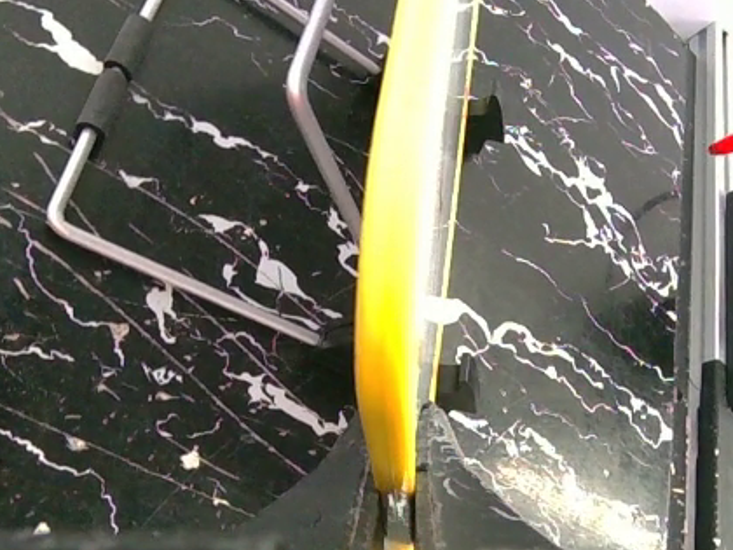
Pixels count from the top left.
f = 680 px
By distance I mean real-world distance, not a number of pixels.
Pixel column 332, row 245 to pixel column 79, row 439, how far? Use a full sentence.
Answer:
Pixel column 79, row 439 lies at a distance from pixel column 332, row 245 of about 12.8cm.
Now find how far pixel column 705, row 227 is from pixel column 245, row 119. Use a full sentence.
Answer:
Measured point to point, pixel column 245, row 119 and pixel column 705, row 227 are 36.7cm apart.
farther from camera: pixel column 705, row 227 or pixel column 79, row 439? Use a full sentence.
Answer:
Between pixel column 705, row 227 and pixel column 79, row 439, the more distant from the lens is pixel column 705, row 227.
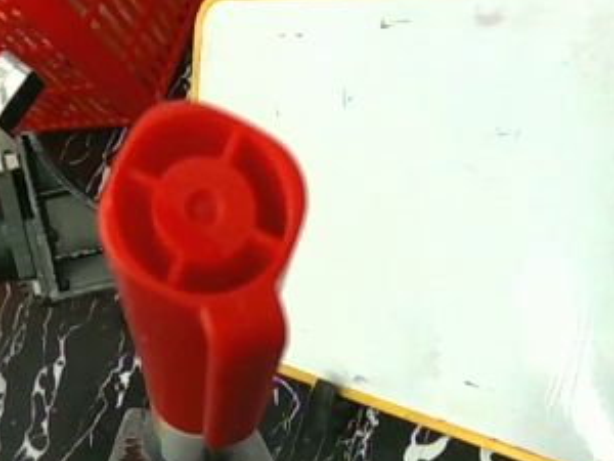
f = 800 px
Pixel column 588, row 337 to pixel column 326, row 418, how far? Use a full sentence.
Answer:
Pixel column 326, row 418 lies at a distance from pixel column 588, row 337 of about 16.3cm.
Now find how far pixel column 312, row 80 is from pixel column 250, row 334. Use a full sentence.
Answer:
Measured point to point, pixel column 250, row 334 and pixel column 312, row 80 are 37.3cm apart.
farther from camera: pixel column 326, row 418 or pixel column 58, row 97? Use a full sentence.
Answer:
Between pixel column 326, row 418 and pixel column 58, row 97, the more distant from the lens is pixel column 58, row 97.
